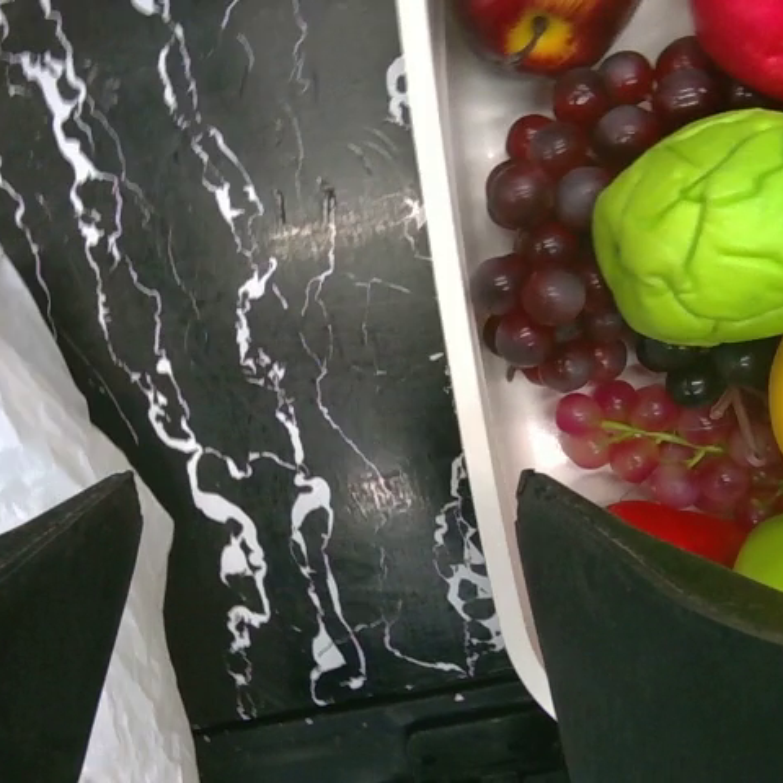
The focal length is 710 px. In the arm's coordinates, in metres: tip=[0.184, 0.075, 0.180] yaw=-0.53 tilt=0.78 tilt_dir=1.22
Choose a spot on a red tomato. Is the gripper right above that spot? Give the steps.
Red tomato: pixel (712, 537)
Spot straight below the gripper: (389, 399)
Offset right in the image ~ 0.122 m
Offset up in the image ~ -0.043 m
Image right, in the arm's axes = (cos(yaw), sin(yaw)) = (cos(-0.53), sin(-0.53)) = (0.863, -0.506)
Image up, in the arm's axes = (-sin(yaw), cos(yaw)) = (0.506, 0.863)
Move = offset right * image right + offset up * image up = 0.122 * (0.863, -0.506) + (-0.043) * (0.506, 0.863) = (0.084, -0.099) m
Target = tip + move = (0.184, 0.075) + (0.084, -0.099) = (0.268, -0.024) m
Length of the move = sqrt(0.084**2 + (-0.099)**2) = 0.130 m
Lined up (within 0.02 m)? 0.130 >= 0.02, so no
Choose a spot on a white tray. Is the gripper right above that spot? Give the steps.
White tray: pixel (470, 98)
Spot straight below the gripper: (389, 399)
Offset right in the image ~ 0.034 m
Offset up in the image ~ 0.124 m
Image right, in the arm's axes = (cos(yaw), sin(yaw)) = (cos(-0.53), sin(-0.53)) = (0.863, -0.506)
Image up, in the arm's axes = (-sin(yaw), cos(yaw)) = (0.506, 0.863)
Move = offset right * image right + offset up * image up = 0.034 * (0.863, -0.506) + 0.124 * (0.506, 0.863) = (0.092, 0.090) m
Target = tip + move = (0.184, 0.075) + (0.092, 0.090) = (0.276, 0.165) m
Length of the move = sqrt(0.092**2 + 0.090**2) = 0.129 m
Lined up (within 0.02 m)? 0.129 >= 0.02, so no
